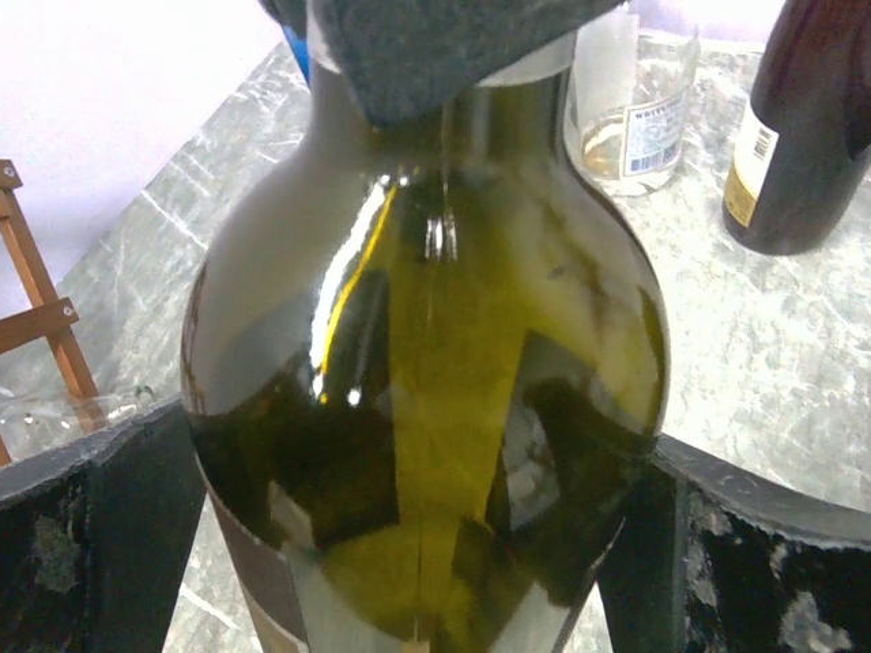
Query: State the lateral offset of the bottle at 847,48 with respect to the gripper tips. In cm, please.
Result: I'd say 22.0 centimeters right.
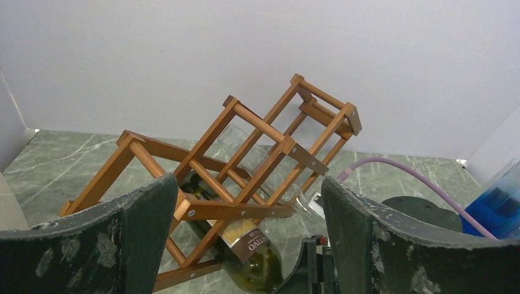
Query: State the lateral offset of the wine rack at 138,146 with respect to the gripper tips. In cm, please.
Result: I'd say 12.9 centimeters left.
